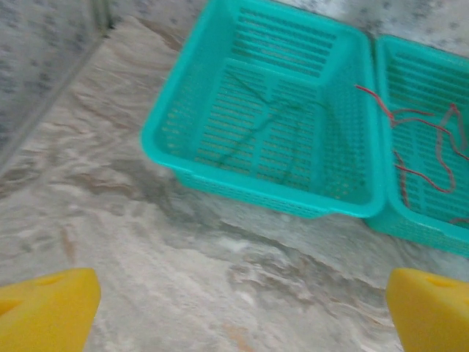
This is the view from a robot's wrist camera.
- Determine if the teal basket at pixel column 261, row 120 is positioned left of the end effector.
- nope
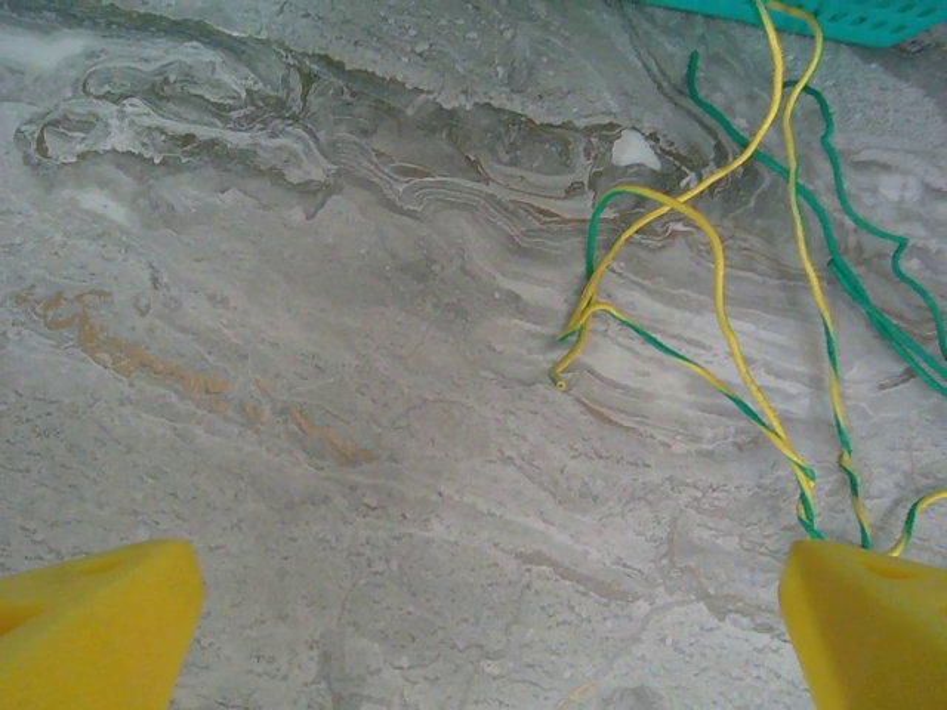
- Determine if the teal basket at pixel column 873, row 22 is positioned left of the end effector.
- nope
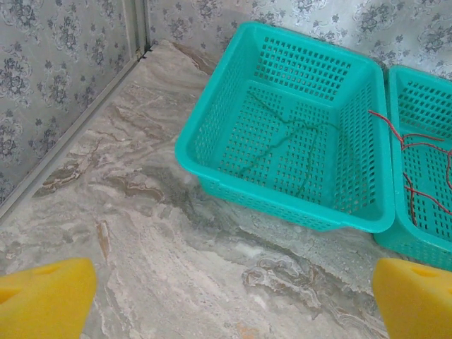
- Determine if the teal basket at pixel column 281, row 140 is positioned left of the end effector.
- nope
